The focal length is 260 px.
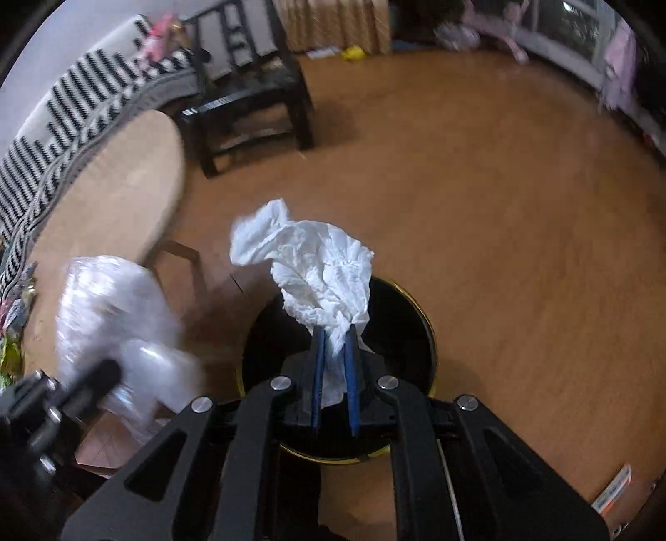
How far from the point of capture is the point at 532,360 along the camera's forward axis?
41.1 centimetres

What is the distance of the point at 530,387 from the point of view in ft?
1.268

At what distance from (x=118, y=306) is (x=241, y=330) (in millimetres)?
508

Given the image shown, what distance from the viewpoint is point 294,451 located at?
0.238 meters

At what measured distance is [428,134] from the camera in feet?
2.439

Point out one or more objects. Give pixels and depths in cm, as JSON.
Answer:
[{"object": "crumpled white tissue", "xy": [316, 271], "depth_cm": 14.6}, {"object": "round black trash bin", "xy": [399, 308], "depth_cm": 31.5}]

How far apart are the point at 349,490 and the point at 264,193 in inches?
32.15

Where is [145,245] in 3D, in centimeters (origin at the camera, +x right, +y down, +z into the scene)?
(-13.8, -1.9, 15.0)

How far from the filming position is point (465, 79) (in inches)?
36.34

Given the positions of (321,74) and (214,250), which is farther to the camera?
(321,74)

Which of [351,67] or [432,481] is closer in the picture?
[432,481]

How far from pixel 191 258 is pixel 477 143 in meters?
1.005

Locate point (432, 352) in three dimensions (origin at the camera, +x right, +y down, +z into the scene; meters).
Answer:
(0.108, 0.088, 0.256)

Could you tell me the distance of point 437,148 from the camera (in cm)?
70.6

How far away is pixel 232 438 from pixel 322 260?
0.332ft

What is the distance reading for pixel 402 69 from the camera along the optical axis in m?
1.024

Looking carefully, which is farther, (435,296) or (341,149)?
(341,149)

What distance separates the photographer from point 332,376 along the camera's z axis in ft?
0.411
